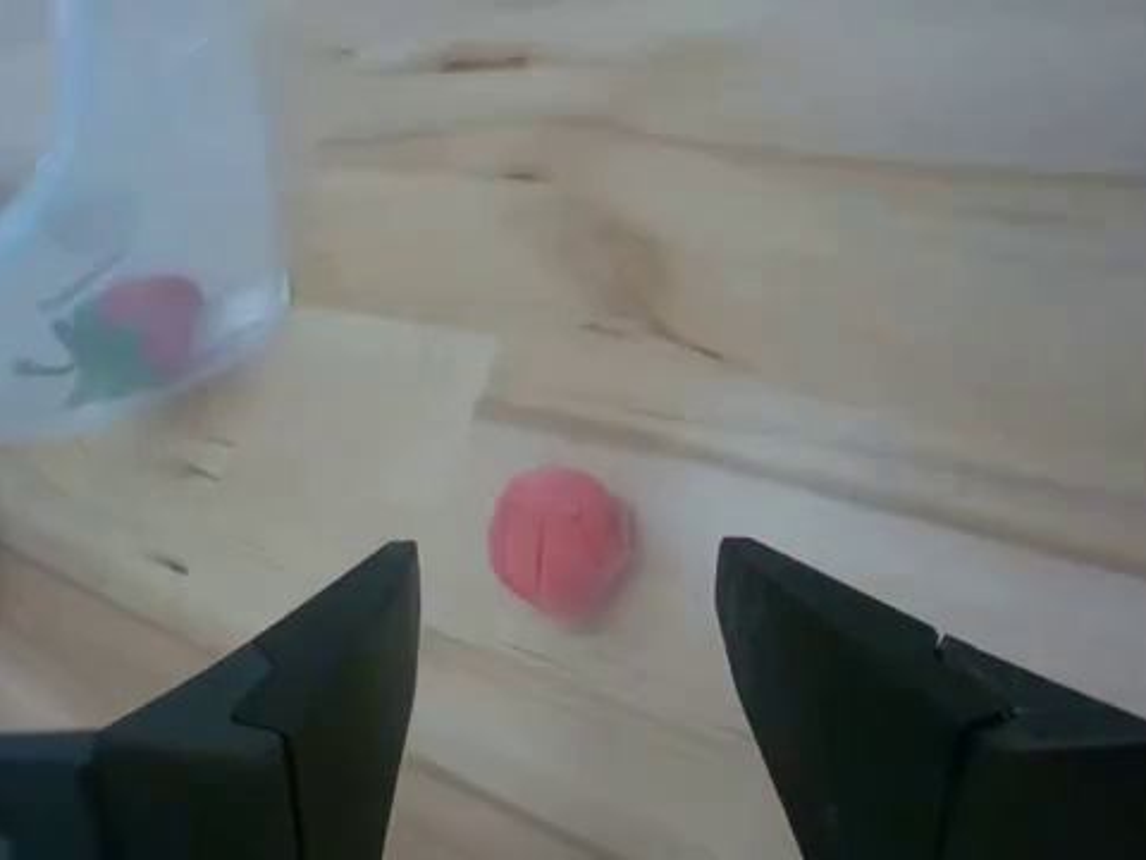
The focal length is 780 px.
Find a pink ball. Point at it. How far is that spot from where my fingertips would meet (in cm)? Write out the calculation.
Where the fingertips would meet: at (573, 567), depth ≈ 10.9 cm
Pink ball: at (559, 526), depth ≈ 15.9 cm
Ahead = object depth - fingertip depth = 15.9 - 10.9 = 5.0 cm
Right of the fingertips ≈ 0.2 cm
Down from the fingertips ≈ 0.0 cm
Total distance = sqrt(ahead^2 + right^2 + down^2) = sqrt(5.0^2 + 0.2^2 + 0.0^2) = 5.0 cm
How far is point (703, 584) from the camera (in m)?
0.159
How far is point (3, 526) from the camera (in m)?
0.258
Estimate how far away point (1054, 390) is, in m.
0.143
